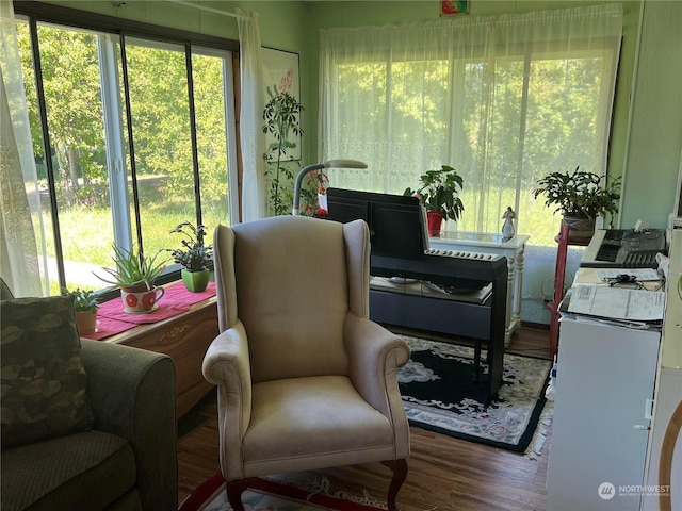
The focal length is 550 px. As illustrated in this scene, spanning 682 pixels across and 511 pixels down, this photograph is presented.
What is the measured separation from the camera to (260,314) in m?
2.26

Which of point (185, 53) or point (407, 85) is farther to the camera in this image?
point (407, 85)

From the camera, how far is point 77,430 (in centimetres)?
172

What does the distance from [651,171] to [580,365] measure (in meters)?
1.85

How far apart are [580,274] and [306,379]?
1.28 m

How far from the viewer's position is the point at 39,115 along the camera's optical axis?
2.51 metres

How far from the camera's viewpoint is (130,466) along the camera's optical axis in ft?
5.51

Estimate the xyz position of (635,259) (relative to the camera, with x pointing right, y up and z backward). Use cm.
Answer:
(136, -2, -253)

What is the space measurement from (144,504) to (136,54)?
2353 millimetres

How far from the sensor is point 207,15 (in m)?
3.46

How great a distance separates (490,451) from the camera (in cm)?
243

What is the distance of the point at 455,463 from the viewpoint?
7.72ft

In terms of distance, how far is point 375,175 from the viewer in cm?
436

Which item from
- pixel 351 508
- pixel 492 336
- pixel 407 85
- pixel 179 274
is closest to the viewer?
pixel 351 508

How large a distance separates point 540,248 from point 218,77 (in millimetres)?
2559

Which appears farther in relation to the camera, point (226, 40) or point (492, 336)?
point (226, 40)

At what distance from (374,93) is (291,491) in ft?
10.0

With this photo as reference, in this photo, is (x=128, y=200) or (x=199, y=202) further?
(x=199, y=202)

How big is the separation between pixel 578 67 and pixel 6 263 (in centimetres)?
345

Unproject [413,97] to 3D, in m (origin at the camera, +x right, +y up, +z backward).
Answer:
(0.55, 1.19, -4.11)

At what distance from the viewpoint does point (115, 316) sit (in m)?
2.48

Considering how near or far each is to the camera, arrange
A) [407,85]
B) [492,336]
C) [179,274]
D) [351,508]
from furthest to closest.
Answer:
[407,85]
[179,274]
[492,336]
[351,508]

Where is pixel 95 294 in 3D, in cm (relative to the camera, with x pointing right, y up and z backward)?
(-123, -19, -274)
